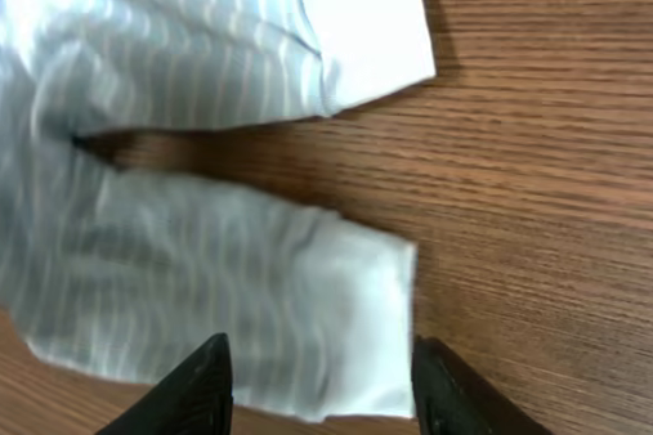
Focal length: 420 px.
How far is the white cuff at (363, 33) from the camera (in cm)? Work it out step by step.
Actual size ≈ 3.5 cm
Edges: (320, 43), (426, 20)
Apparent size = √((426 − 320)² + (43 − 20)²) = 108 px
Depth = focal length × actual size / apparent size = 420 × 3.5 / 108 = 13.6 cm
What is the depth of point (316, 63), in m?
0.143
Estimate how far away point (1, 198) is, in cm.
20.7
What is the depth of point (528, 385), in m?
0.134
